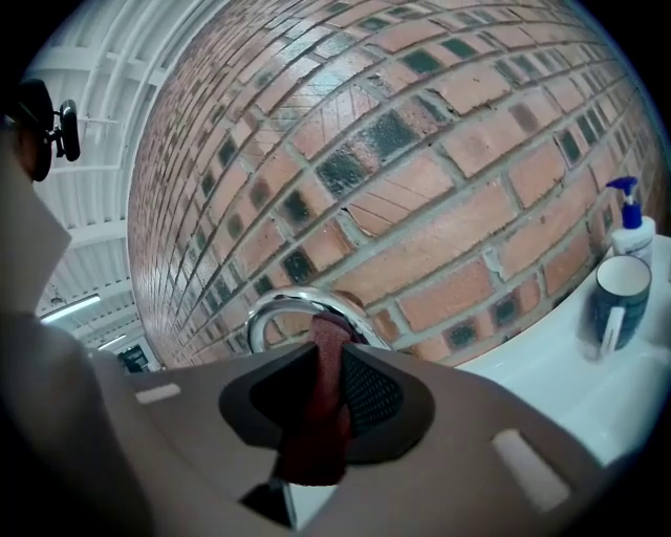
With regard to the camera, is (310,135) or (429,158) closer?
(429,158)

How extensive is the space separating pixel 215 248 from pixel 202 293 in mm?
159

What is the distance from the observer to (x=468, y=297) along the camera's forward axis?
14.9 centimetres

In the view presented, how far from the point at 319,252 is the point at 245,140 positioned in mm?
221

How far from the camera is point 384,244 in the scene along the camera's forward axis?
6.68 inches

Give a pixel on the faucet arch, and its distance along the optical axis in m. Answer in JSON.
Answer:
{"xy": [294, 305], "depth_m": 0.123}

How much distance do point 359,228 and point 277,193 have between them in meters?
0.121

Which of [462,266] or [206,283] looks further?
[206,283]

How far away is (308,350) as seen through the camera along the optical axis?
9.5cm

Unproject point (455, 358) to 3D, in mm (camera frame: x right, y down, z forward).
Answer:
(165, 126, 168)

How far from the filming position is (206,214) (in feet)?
0.859

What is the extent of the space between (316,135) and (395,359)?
236mm

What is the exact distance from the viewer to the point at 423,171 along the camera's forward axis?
0.137 metres

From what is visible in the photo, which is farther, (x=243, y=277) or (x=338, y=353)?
(x=243, y=277)

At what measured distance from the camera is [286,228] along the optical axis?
0.673 feet

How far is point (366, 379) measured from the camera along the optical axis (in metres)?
0.079

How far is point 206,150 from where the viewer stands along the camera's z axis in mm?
228

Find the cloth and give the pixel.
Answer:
(322, 404)

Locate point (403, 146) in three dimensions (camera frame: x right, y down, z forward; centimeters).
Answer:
(7.2, -12.7, 13.6)
